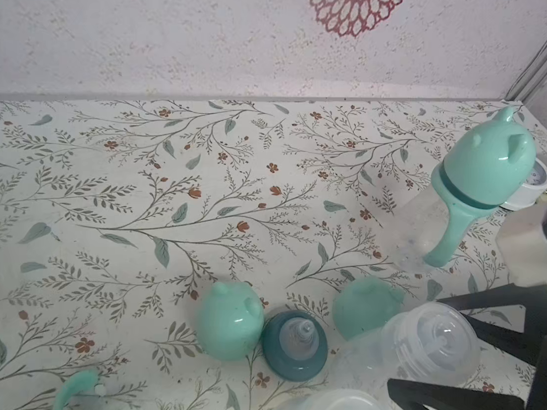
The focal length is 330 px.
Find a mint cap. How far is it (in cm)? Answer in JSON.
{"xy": [228, 321], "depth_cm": 28.7}
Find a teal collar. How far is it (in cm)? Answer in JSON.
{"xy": [296, 344], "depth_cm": 30.7}
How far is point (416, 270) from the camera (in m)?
0.41
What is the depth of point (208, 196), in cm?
41.1
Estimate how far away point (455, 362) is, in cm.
20.9
